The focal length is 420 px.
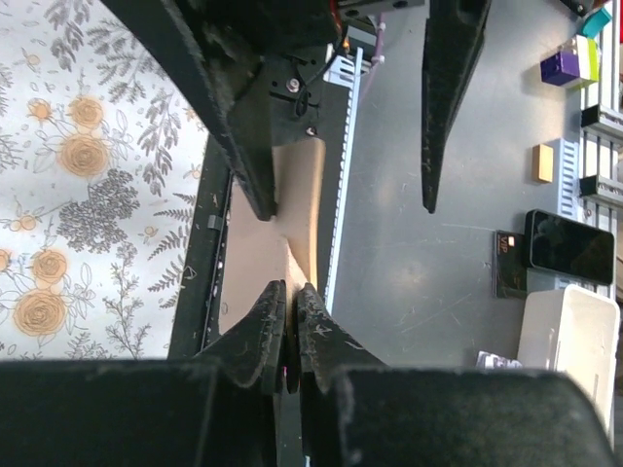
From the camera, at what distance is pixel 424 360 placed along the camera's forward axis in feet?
1.62

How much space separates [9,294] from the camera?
1.134 ft

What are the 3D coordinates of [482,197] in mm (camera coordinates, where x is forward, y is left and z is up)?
(558, -224, 47)

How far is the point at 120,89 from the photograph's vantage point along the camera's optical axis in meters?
0.40

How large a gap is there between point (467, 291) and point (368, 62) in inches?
12.16

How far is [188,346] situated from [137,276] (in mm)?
83

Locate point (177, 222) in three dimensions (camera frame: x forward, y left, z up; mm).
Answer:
(407, 132, 11)

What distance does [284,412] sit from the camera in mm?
423

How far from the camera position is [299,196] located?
0.587 ft

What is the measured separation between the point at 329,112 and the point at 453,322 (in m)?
0.29

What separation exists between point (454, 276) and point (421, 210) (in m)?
0.09

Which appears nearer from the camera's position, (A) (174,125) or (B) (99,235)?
(B) (99,235)

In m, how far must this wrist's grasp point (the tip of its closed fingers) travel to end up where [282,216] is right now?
0.05

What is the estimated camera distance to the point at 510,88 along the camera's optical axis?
60.3 cm

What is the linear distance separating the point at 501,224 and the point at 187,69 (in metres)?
0.52

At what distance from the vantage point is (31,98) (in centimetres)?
37.0

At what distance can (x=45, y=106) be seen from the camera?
37.4cm

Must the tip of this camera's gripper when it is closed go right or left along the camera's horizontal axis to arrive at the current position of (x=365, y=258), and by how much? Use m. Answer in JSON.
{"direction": "right", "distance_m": 0.069}

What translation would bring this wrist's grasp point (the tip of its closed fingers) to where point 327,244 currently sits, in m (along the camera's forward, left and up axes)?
(0.313, -0.025, 0.008)

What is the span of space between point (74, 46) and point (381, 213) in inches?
14.18

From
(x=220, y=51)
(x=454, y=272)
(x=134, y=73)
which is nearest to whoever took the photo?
(x=220, y=51)

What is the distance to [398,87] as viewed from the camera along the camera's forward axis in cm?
52.6

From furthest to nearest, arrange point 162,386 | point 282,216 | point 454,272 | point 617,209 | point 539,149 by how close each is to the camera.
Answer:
point 617,209 → point 539,149 → point 454,272 → point 282,216 → point 162,386

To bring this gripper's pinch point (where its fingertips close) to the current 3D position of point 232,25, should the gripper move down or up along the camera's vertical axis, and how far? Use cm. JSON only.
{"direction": "up", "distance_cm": 10.2}

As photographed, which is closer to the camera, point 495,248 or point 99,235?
point 99,235

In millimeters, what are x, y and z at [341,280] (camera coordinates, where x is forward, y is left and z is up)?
(465, -32, -52)

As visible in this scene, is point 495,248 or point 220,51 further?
point 495,248
